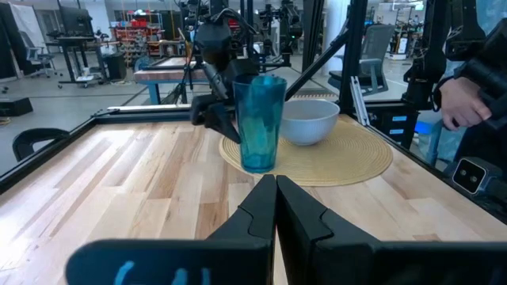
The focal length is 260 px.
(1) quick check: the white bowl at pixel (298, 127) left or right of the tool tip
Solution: Pretty sure it's right.
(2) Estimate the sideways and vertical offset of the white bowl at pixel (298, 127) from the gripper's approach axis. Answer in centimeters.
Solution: The in-plane displacement from the gripper axis to the white bowl at pixel (298, 127) amounts to 7.6 centimeters to the right and 9.2 centimeters down.
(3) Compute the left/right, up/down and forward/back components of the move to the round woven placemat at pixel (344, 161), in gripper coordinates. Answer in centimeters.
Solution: Move 16.4 centimeters to the right, 14.9 centimeters down and 37.0 centimeters forward.
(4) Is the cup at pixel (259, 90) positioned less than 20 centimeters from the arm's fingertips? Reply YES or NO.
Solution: NO
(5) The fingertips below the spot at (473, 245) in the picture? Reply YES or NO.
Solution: NO.
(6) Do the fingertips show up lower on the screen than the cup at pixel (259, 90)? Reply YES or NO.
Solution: YES.
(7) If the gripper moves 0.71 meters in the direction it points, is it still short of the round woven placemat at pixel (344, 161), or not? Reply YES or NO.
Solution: NO
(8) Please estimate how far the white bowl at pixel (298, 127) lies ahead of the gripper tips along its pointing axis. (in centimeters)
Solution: About 40.9 centimeters along the axis.
